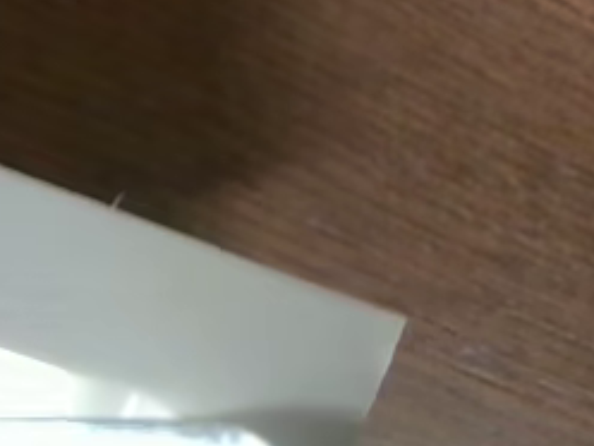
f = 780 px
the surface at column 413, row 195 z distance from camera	5.7 inches
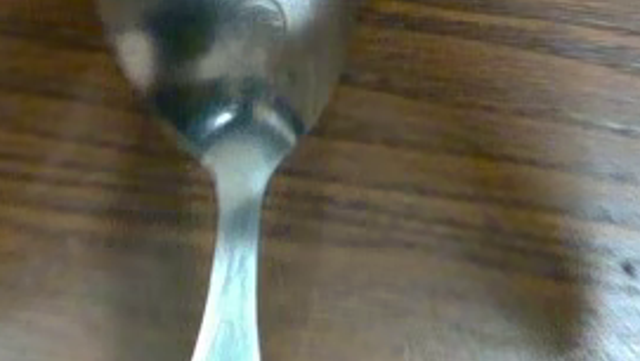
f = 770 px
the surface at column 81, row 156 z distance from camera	3.7 inches
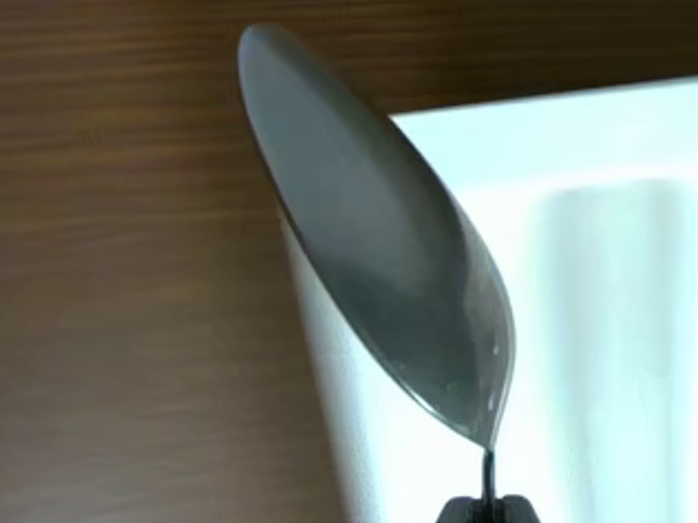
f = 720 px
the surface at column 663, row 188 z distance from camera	8.2 inches
